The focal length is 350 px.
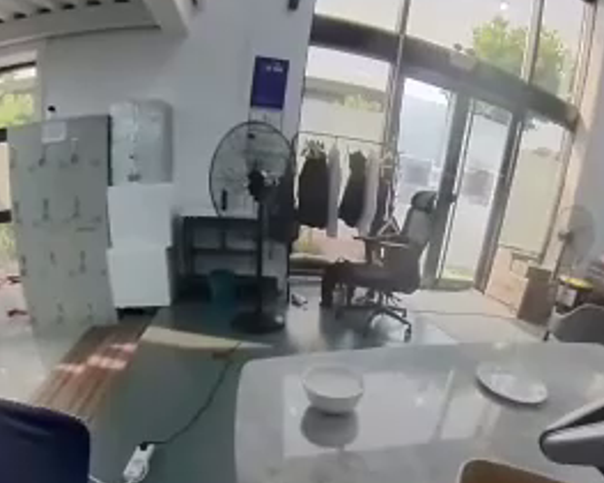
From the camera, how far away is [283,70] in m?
3.270

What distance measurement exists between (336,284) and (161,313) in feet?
4.947

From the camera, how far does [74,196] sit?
9.117 ft

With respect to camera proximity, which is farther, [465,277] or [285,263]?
[465,277]

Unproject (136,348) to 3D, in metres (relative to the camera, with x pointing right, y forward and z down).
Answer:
(-1.115, 2.188, 0.637)

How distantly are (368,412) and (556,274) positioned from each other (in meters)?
4.436

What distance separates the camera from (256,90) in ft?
10.706

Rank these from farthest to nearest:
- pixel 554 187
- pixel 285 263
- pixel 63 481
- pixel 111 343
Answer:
pixel 554 187
pixel 285 263
pixel 111 343
pixel 63 481

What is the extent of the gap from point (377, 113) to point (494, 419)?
11.846 ft

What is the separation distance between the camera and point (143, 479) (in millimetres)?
1099

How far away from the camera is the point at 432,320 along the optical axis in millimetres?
3032

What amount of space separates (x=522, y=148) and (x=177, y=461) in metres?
4.656

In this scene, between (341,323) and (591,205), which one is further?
(591,205)

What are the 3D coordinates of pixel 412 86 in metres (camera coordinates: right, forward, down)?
(1.092, 3.714, -1.704)

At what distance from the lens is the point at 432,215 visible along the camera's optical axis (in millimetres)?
2746

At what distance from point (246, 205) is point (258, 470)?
307.6cm

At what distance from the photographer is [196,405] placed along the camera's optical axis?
5.255 ft

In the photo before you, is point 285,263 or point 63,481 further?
point 285,263

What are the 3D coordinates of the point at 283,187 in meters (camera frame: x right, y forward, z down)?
(-0.170, 3.380, -0.497)

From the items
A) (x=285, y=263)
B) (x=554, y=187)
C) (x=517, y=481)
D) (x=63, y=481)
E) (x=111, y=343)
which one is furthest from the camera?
(x=554, y=187)

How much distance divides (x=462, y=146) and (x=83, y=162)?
11.995 ft

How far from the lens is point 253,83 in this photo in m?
3.250

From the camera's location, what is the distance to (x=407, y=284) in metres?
2.694
